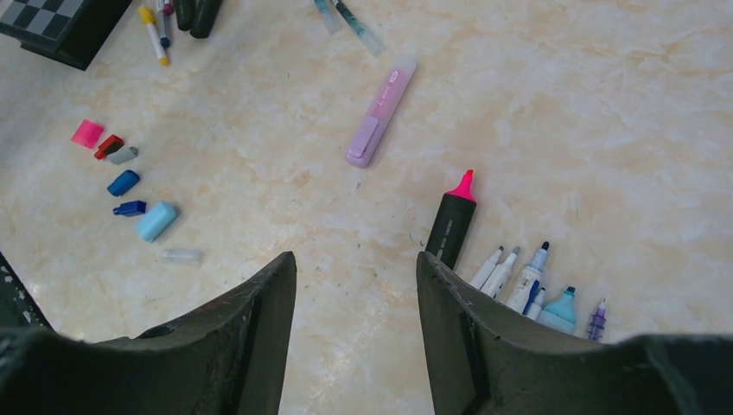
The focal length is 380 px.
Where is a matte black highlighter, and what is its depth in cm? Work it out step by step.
Location: (456, 209)
Edge pixels: (437, 211), (470, 222)
Size in pixels = √((470 - 437)² + (222 - 211)²) = 35 px
Real size ≈ 2.7 cm
Depth = focal length · real size / size in pixels = 380 · 2.7 / 35 = 29.3 cm
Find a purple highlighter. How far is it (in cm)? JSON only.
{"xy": [367, 138], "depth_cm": 33.5}
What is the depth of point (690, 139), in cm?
28.2
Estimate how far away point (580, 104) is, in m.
0.313
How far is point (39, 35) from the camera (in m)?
0.483
